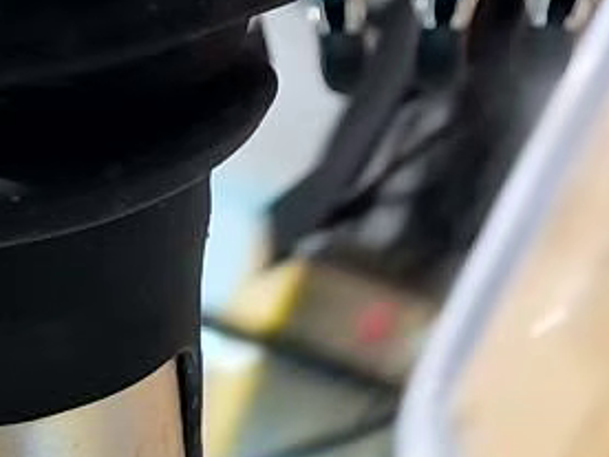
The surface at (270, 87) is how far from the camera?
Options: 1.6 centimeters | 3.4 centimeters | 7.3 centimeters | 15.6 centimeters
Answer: 7.3 centimeters
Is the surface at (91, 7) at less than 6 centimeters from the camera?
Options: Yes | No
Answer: Yes
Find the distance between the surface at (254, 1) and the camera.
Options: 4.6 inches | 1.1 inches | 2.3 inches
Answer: 2.3 inches
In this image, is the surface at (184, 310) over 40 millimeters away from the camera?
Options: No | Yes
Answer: Yes
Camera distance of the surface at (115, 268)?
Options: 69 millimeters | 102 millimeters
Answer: 69 millimeters
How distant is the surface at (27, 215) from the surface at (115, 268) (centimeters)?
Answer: 1.4 centimeters
